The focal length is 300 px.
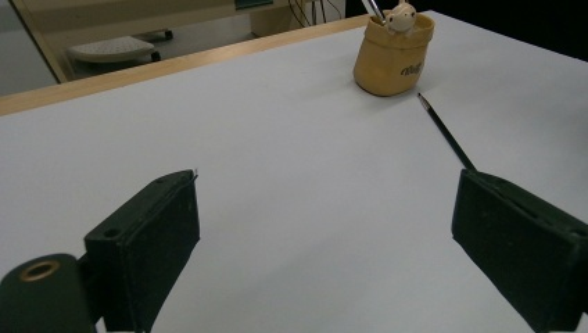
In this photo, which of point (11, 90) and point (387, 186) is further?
point (11, 90)

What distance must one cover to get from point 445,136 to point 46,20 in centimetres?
142.1

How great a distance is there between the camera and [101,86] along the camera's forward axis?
0.414m

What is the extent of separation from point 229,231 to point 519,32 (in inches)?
38.92

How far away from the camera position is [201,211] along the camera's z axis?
23.8cm

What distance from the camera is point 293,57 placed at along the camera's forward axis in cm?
44.6

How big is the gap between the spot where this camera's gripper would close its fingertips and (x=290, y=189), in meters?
0.144

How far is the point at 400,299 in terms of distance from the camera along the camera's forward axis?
19.0cm

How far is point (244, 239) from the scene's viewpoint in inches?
8.69

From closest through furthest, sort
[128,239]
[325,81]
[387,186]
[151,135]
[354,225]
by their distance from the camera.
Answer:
1. [128,239]
2. [354,225]
3. [387,186]
4. [151,135]
5. [325,81]

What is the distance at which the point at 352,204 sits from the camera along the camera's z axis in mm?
245

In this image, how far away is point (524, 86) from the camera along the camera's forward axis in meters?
0.393

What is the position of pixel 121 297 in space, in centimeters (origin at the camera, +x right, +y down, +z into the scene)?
(-3.7, 2.8, 6.3)

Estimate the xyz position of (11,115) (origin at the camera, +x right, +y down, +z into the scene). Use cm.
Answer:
(-31.0, -5.6, 32.7)

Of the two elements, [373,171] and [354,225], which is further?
[373,171]

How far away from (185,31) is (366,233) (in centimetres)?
231.1

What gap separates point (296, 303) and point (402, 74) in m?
0.280

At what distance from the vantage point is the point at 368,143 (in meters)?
0.303

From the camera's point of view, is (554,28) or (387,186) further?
(554,28)

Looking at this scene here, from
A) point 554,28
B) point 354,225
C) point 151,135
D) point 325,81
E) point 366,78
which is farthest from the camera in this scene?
point 554,28

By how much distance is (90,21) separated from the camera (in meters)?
1.184

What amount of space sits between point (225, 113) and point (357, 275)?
225mm

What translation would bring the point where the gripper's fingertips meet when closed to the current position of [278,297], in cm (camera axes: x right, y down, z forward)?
(-2.0, 7.5, 7.6)

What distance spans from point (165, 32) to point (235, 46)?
5.992 feet

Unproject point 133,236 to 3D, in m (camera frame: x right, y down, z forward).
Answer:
(-0.034, 0.015, 0.064)

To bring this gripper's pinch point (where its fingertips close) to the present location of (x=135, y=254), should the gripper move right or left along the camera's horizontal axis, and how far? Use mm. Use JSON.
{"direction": "left", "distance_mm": 44}

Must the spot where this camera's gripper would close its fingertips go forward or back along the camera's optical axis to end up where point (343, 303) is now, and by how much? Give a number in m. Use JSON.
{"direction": "forward", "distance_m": 0.075}
